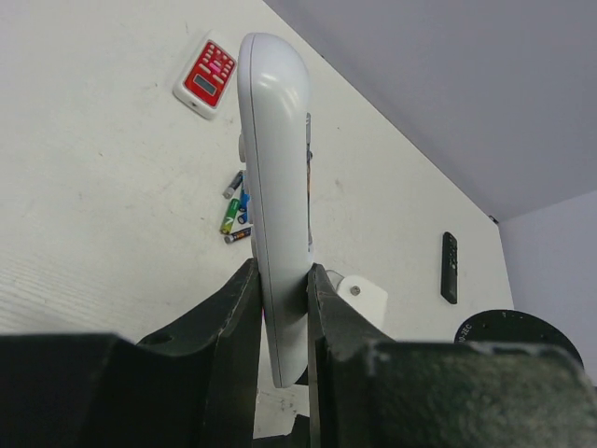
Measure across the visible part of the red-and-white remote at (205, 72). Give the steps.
Physical size ≈ 5.1 cm
Endpoints: (188, 62), (228, 85)
Size in the image = √((228 − 188)² + (85 − 62)²) = 46 px
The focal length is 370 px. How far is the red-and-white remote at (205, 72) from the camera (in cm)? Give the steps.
Depth = focal length × physical size ÷ size in the image = 370 × 5.1 ÷ 46 = 41.0 cm
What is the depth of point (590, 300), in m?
0.79
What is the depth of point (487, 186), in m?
0.94
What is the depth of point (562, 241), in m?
0.89
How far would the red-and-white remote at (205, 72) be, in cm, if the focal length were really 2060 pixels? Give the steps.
Depth = focal length × physical size ÷ size in the image = 2060 × 5.1 ÷ 46 = 228.4 cm
